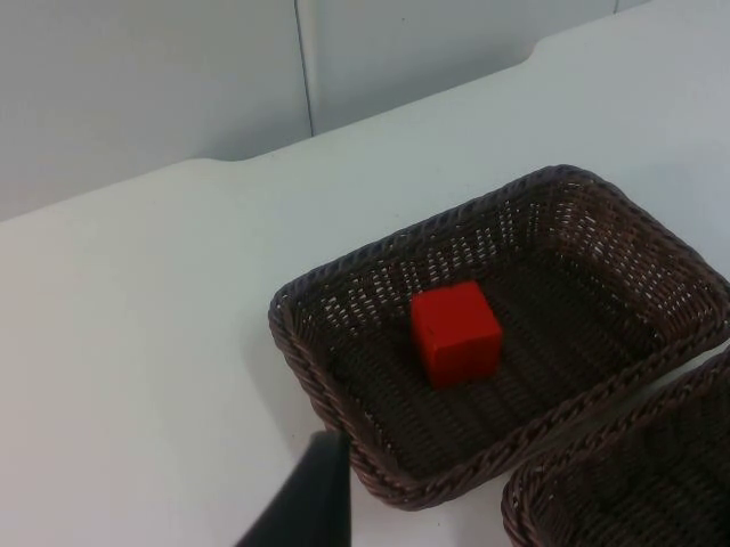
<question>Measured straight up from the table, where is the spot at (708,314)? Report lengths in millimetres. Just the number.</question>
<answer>58</answer>
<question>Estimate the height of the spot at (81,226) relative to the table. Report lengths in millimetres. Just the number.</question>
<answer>0</answer>
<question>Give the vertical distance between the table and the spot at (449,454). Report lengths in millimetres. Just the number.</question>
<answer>15</answer>
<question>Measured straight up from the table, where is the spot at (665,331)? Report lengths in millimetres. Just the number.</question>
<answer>21</answer>
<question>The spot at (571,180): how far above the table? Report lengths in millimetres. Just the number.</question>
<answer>66</answer>
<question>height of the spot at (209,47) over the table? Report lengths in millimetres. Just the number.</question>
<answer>110</answer>
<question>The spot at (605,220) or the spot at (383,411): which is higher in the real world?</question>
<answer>spot at (605,220)</answer>
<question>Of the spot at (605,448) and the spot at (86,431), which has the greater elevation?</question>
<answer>spot at (605,448)</answer>
